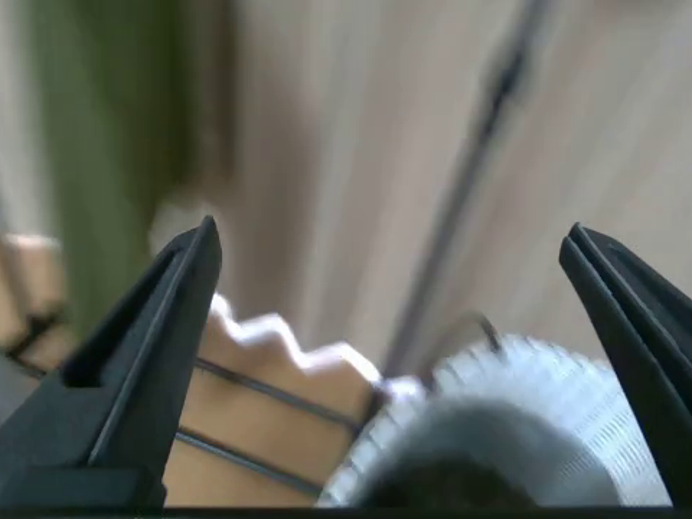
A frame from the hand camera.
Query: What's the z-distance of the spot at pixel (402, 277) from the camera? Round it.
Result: Measured from the camera, the spot at pixel (402, 277) is 96 cm away.
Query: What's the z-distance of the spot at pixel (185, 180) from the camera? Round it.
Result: Measured from the camera, the spot at pixel (185, 180) is 90 cm away.
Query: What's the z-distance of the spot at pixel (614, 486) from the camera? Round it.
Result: Measured from the camera, the spot at pixel (614, 486) is 64 cm away.
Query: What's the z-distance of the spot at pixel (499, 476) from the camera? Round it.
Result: Measured from the camera, the spot at pixel (499, 476) is 77 cm away.
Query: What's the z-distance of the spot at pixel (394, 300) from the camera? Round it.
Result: Measured from the camera, the spot at pixel (394, 300) is 102 cm away.
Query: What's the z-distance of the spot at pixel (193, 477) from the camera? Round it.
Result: Measured from the camera, the spot at pixel (193, 477) is 82 cm away.
